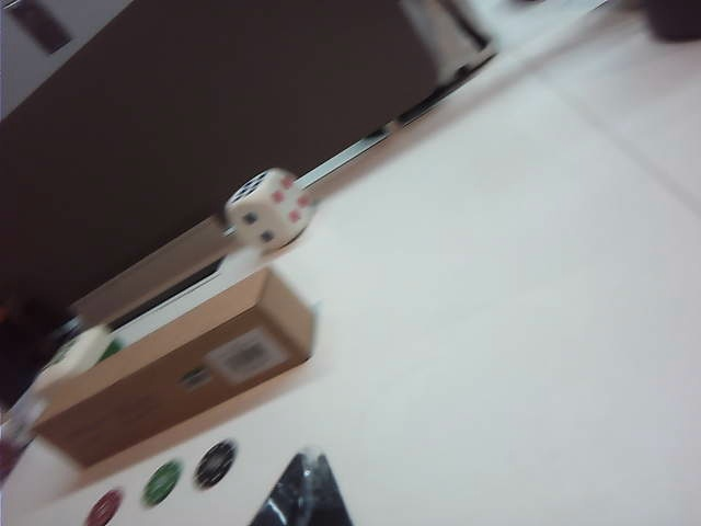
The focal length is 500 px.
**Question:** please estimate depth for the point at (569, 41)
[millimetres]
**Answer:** 614 mm.

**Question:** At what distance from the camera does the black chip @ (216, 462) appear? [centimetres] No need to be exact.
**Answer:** Estimated at 38 cm.

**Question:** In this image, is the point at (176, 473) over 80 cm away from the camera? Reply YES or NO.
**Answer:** NO

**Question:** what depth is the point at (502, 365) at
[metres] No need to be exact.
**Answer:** 0.29 m.

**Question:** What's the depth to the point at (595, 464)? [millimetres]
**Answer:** Roughly 216 mm.

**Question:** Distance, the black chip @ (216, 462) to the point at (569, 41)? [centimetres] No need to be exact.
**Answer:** Looks like 61 cm.

